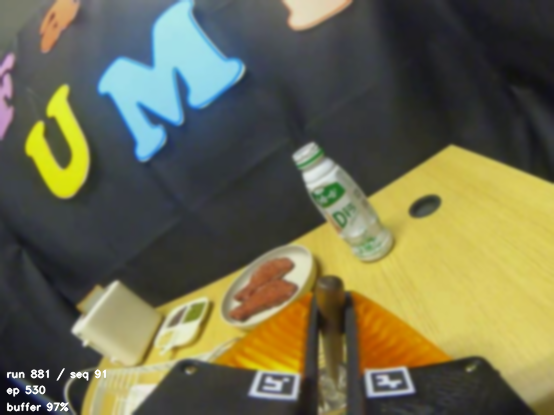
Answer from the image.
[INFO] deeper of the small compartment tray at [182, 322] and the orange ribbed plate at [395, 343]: the small compartment tray
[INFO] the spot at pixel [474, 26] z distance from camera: 0.386 m
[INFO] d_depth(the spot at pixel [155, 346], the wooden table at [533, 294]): 0.356 m
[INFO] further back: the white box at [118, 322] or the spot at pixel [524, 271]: the white box at [118, 322]
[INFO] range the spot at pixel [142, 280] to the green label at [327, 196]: 0.692 m
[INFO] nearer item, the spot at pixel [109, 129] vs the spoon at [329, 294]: the spoon at [329, 294]
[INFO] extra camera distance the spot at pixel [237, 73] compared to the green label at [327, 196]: 0.207 m
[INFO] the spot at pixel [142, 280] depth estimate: 0.765 m
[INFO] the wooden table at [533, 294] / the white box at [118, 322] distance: 0.716 m
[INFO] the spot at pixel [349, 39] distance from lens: 0.481 m
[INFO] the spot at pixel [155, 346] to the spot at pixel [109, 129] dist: 0.601 m
